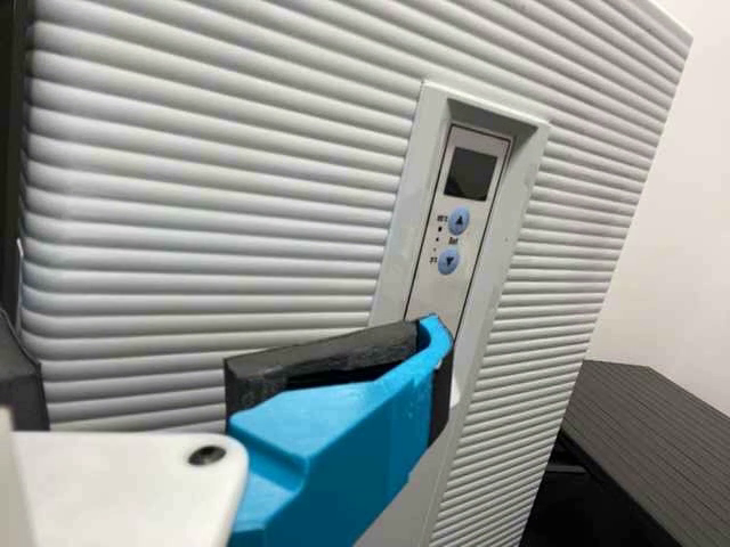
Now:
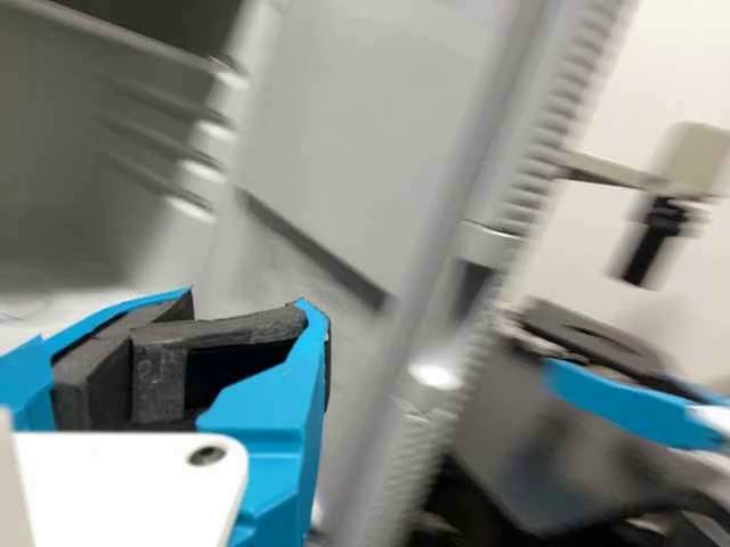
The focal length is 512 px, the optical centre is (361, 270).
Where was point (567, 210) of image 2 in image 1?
out of view
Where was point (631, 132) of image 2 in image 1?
out of view
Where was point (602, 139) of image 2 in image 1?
out of view
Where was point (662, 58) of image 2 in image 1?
out of view
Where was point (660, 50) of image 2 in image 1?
out of view
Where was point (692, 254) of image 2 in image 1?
out of view
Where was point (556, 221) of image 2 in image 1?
out of view
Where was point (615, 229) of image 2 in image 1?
out of view
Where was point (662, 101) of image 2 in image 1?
out of view
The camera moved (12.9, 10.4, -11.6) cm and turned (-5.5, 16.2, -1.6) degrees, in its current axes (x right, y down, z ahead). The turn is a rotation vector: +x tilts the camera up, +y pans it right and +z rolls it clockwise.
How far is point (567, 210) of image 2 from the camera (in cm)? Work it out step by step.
In image 1: out of view, so can't triangulate
Depth by eye ≈ 98.8 cm
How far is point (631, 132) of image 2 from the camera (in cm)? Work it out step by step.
In image 1: out of view, so can't triangulate
Depth by eye ≈ 90.6 cm
